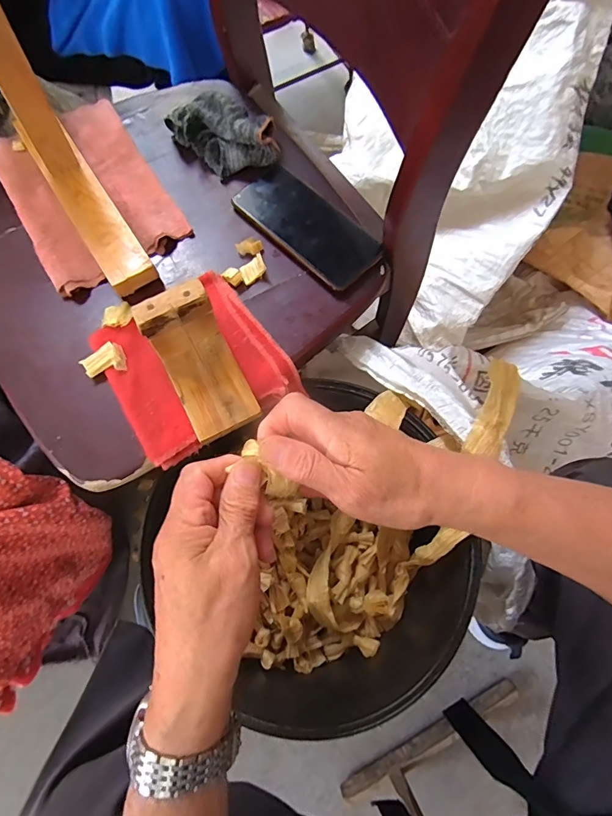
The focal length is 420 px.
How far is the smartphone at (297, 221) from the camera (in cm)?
45.3
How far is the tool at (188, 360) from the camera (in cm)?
36.2
